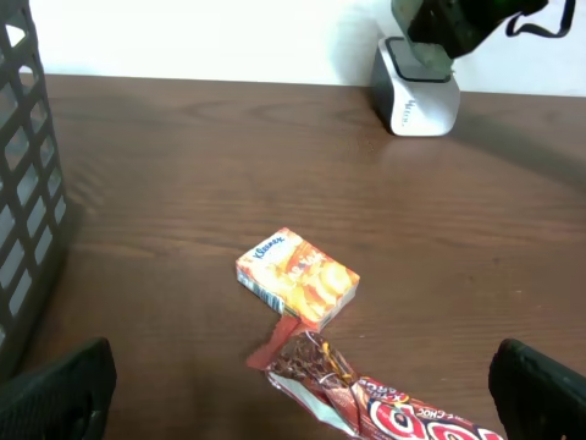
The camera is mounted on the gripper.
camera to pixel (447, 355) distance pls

About 11 inches.

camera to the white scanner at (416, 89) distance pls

About 18 inches.

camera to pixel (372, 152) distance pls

About 18 inches.

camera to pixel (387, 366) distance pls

About 10 inches.

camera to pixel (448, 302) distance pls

About 12 inches.

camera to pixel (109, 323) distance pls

About 11 inches.

